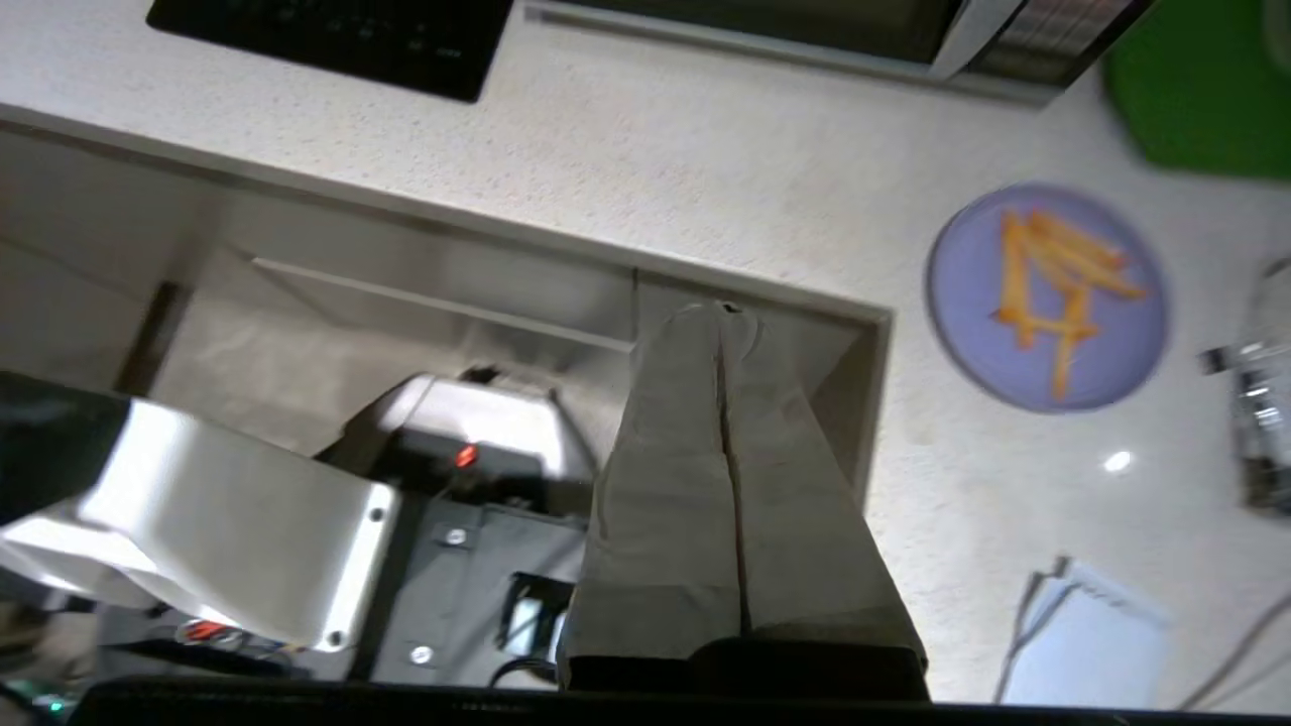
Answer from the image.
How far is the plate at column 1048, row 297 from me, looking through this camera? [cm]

approx. 55.4 cm

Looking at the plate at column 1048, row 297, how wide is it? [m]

approx. 0.209 m

